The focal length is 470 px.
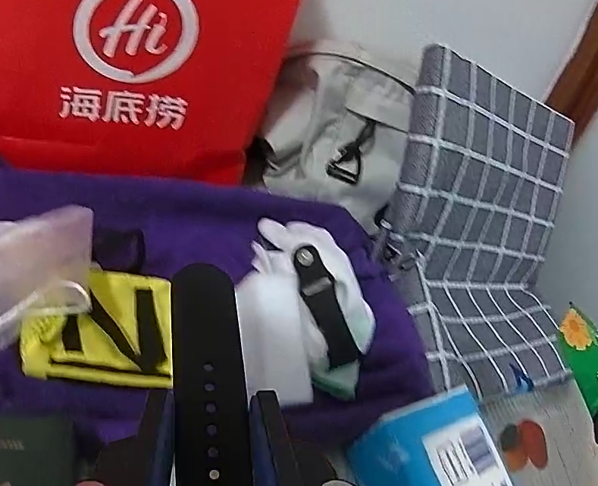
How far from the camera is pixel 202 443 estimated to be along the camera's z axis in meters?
0.111

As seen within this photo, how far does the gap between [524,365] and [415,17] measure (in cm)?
38.6

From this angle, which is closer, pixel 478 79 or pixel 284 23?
pixel 284 23

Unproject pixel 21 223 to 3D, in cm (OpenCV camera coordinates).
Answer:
(-18.9, -1.7, 28.0)

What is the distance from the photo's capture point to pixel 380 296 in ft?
1.236

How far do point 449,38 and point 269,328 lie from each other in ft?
1.451

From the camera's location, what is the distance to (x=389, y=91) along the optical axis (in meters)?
0.401

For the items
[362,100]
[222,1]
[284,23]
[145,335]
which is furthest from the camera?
[362,100]

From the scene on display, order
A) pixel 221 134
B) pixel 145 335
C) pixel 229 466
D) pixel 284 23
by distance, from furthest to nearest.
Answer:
pixel 221 134, pixel 284 23, pixel 145 335, pixel 229 466

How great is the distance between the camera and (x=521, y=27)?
0.531m

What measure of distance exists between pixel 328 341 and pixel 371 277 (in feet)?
0.264

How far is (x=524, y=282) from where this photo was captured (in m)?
0.531

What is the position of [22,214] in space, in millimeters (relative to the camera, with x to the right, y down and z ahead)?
(-203, -25, 302)

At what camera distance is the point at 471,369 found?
1.215 feet

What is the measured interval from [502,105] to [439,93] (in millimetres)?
101

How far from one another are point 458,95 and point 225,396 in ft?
1.136

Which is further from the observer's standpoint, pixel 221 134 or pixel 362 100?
pixel 362 100

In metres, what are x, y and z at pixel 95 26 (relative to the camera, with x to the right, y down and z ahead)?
(-0.131, -0.152, 0.273)

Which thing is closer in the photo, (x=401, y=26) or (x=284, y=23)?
(x=284, y=23)

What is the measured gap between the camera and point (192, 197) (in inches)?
14.76

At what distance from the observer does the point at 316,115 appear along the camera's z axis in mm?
406

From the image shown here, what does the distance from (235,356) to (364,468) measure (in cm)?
19.2

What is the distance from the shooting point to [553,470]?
0.367 meters
